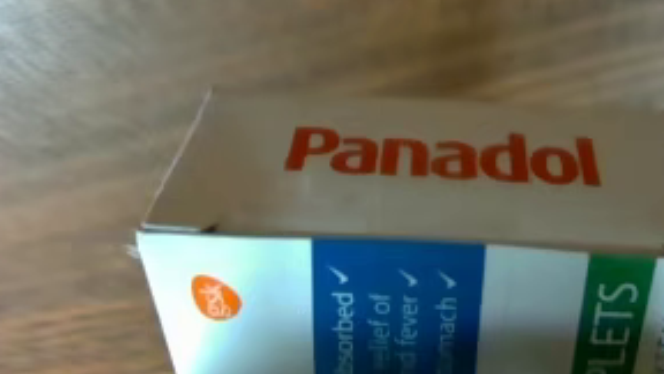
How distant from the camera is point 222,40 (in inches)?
4.33

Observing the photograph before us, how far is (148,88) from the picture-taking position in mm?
116

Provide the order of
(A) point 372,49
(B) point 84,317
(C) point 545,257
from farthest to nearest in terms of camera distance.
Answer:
(B) point 84,317 → (A) point 372,49 → (C) point 545,257

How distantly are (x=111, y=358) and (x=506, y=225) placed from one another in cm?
10.3

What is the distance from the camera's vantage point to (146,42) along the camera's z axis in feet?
0.37

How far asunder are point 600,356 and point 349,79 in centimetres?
5.8

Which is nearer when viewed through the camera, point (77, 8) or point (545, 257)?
point (545, 257)

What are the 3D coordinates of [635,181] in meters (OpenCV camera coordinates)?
(0.028, 0.000, 0.066)

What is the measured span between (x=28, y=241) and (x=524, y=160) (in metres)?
0.10

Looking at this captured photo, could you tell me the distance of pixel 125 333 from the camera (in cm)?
14.2

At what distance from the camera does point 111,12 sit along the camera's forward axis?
11.1 cm

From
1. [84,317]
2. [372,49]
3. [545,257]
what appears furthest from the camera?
[84,317]

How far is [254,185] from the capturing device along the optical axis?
0.07 m

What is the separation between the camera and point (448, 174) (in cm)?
6.8

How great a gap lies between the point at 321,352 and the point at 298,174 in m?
0.02

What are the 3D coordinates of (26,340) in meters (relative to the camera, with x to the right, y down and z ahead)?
(-0.054, 0.027, 0.146)

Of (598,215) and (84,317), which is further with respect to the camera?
(84,317)

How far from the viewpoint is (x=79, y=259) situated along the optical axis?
135mm

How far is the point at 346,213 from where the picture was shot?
65mm

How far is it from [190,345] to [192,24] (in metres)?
0.05

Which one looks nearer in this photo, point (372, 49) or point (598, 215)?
point (598, 215)

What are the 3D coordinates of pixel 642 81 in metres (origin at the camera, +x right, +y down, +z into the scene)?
(0.045, -0.015, 0.103)
